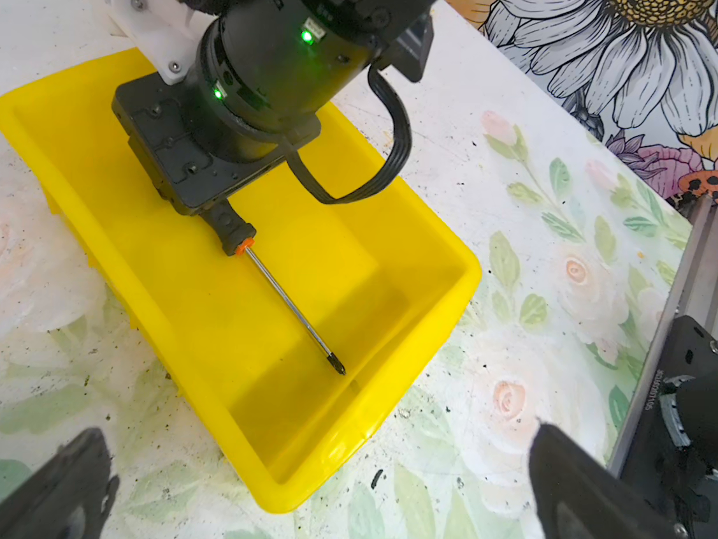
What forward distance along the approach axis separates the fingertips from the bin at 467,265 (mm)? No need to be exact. The bin at 467,265 is 160 mm ahead.
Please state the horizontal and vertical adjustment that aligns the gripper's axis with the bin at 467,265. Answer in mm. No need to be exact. To line the gripper up with the bin at 467,265 in its own frame, it should move 92 mm right and 60 mm down.
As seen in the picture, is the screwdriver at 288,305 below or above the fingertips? The screwdriver at 288,305 appears above the fingertips in the picture.
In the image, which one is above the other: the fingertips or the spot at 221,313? The spot at 221,313 appears above the fingertips in the image.
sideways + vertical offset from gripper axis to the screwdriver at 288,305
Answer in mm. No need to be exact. Move the gripper 21 mm left and 98 mm down.
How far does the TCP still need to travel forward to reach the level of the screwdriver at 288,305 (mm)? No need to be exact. I'd say 173 mm.
